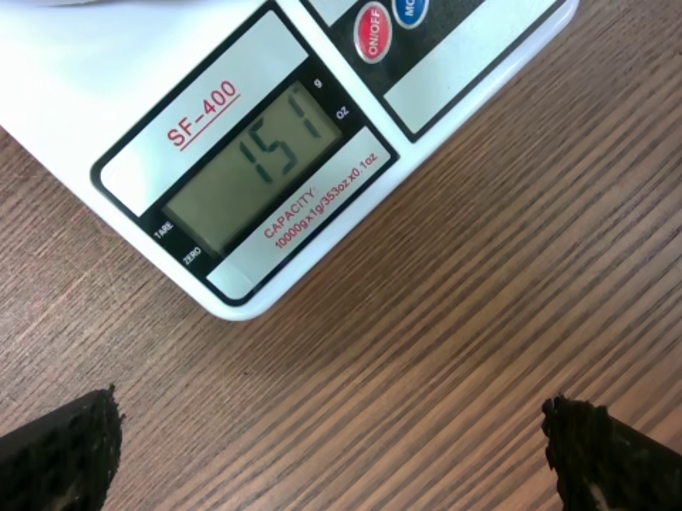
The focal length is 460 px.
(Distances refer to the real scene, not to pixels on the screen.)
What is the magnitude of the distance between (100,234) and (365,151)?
88mm

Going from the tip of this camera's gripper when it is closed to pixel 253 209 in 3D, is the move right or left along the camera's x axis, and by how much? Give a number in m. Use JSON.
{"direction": "left", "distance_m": 0.025}

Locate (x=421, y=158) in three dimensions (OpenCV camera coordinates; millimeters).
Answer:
(24, -30, 140)

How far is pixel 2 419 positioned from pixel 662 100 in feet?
0.83

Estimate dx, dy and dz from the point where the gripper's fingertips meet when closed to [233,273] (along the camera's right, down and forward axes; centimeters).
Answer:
(-3.2, -2.9, 4.1)

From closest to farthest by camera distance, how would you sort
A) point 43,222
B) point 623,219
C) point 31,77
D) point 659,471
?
point 659,471
point 31,77
point 43,222
point 623,219

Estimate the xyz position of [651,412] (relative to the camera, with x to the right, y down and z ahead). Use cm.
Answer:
(12.8, 6.5, 18.6)

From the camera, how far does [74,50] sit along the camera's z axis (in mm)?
115

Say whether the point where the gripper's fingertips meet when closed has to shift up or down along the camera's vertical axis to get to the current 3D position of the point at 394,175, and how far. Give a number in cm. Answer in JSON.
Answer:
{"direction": "up", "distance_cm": 5.8}

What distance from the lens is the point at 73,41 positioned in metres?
0.12

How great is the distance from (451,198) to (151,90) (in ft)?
0.32

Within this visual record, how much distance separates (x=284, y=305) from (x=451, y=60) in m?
0.09

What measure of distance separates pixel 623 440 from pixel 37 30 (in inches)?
6.04

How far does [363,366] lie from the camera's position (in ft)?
0.55

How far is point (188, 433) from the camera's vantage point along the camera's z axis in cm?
16.1

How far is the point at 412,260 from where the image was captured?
6.37 inches

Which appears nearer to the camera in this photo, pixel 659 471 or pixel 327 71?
pixel 659 471

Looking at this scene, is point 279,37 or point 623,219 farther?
point 623,219

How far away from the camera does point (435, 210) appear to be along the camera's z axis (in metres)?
0.16

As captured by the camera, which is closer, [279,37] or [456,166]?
[279,37]

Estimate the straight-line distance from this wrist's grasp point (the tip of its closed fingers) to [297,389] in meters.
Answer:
0.07

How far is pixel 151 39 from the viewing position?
11.7cm

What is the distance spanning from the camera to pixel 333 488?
173 millimetres

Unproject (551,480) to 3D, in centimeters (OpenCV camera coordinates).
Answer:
(8.6, 9.2, 18.5)

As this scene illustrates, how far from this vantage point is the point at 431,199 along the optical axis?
0.16 metres

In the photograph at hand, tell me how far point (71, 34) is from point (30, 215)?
59 millimetres

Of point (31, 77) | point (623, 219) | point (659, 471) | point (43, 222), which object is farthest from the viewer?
point (623, 219)
